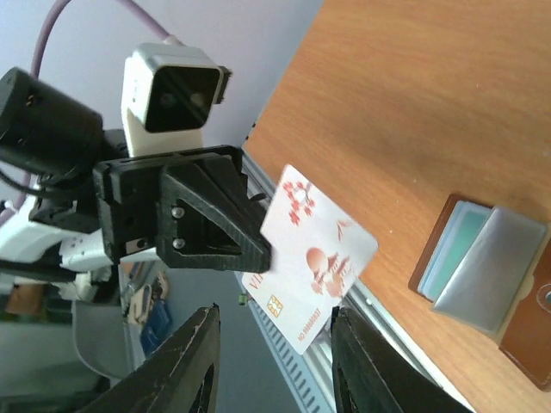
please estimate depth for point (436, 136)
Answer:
Around 359 mm.
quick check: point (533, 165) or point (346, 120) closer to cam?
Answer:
Point (533, 165).
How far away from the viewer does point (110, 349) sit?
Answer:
Around 906 mm.
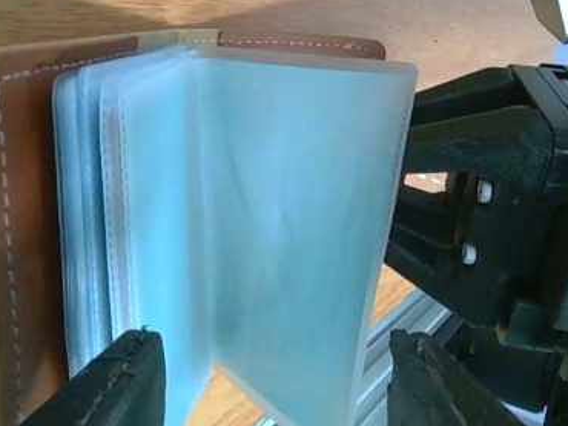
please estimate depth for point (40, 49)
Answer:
Around 116 mm.
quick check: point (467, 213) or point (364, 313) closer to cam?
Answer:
Point (364, 313).
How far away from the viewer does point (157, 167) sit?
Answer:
Around 126 mm.
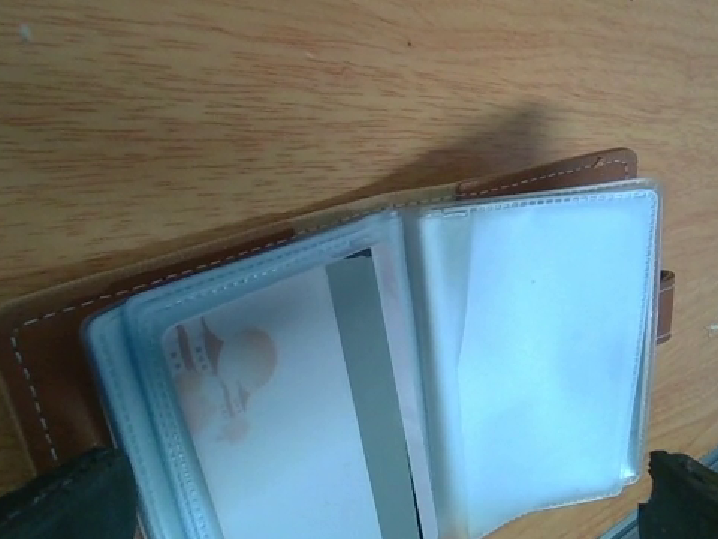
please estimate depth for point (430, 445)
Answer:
Around 148 mm.
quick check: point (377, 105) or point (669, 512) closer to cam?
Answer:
Point (669, 512).
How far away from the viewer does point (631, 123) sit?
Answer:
Around 208 mm.
